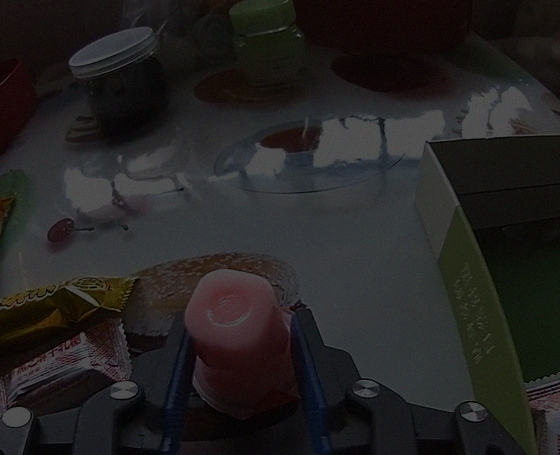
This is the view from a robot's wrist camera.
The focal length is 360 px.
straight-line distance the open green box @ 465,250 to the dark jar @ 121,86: 241 millimeters
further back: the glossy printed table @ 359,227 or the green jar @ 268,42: the green jar
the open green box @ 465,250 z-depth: 117 millimeters
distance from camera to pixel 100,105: 240 millimeters
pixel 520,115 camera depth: 217 millimeters
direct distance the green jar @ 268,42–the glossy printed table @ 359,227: 160 millimeters
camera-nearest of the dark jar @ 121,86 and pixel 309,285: pixel 309,285
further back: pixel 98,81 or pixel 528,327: pixel 98,81
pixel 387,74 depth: 263 millimeters
